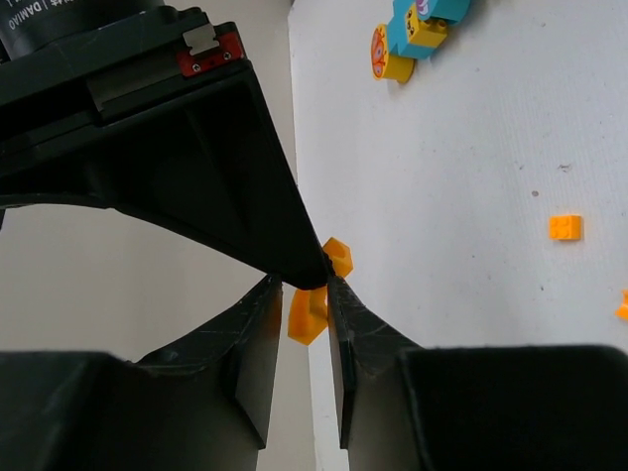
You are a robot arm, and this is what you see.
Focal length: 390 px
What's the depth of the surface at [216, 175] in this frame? Roughly 0.133 m from the viewpoint.
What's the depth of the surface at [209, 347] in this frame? Roughly 0.080 m from the viewpoint.
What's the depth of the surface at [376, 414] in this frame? Roughly 0.052 m from the viewpoint.
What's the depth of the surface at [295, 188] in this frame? Roughly 0.141 m from the viewpoint.
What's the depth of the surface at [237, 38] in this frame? Roughly 0.122 m from the viewpoint.
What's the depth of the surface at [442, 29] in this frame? Roughly 0.363 m from the viewpoint.
